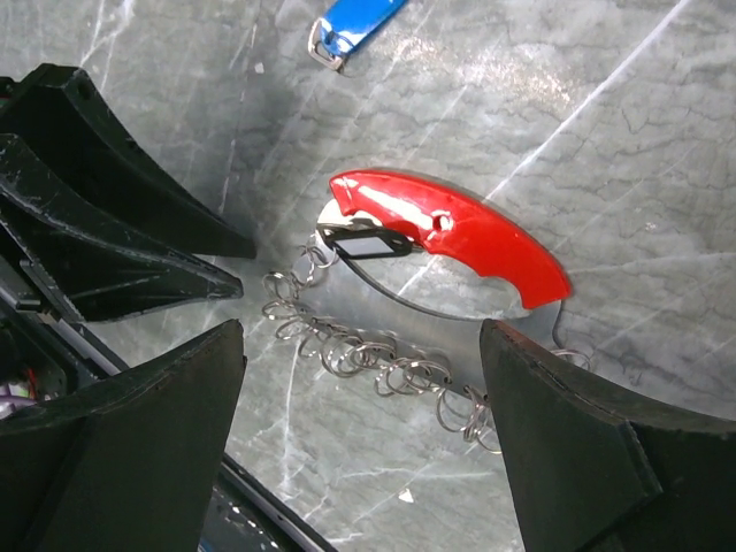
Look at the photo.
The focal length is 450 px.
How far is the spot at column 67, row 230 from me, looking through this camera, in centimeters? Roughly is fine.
19 centimeters
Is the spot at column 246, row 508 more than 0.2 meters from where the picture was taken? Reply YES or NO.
YES
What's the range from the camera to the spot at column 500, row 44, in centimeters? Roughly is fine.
18 centimeters
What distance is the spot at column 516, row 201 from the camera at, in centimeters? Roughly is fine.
19 centimeters
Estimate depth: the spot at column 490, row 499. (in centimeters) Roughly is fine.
22 centimeters
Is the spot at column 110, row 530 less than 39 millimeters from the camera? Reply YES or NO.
NO
